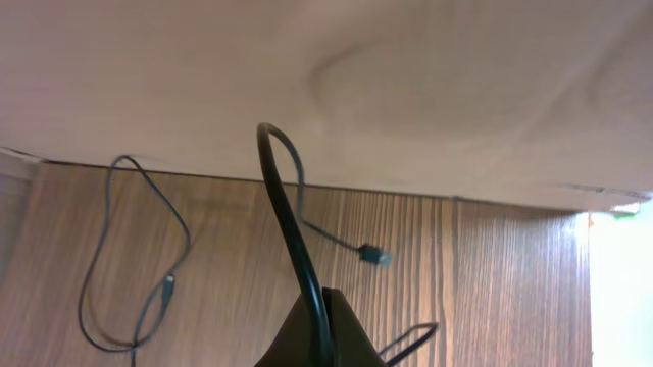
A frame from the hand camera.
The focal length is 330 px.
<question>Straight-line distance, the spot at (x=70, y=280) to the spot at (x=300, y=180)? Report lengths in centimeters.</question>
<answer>Roughly 37.8 centimeters</answer>
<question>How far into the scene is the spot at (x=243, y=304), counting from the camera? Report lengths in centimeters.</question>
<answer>Roughly 42.8 centimeters</answer>
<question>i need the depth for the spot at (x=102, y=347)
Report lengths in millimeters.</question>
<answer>Roughly 449 millimeters</answer>
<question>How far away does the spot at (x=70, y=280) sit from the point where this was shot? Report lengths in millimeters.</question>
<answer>Roughly 480 millimeters</answer>
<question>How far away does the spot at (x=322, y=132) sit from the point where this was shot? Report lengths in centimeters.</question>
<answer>Roughly 23.3 centimeters</answer>
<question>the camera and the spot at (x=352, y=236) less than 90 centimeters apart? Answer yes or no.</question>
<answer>Yes</answer>
